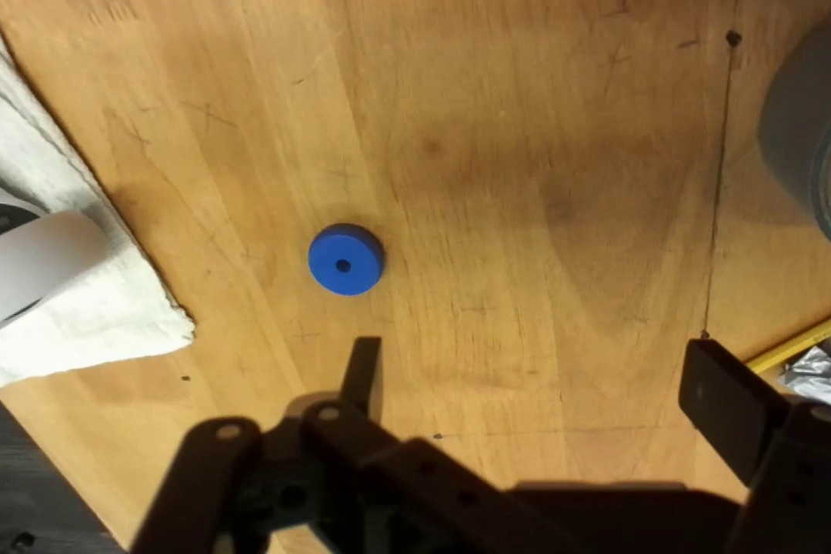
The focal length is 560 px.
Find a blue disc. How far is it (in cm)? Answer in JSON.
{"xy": [345, 248], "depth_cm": 27.4}
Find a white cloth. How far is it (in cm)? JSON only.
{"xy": [112, 320], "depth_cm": 32.0}
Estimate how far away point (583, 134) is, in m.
0.240
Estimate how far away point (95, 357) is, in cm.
34.2
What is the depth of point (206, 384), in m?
0.354
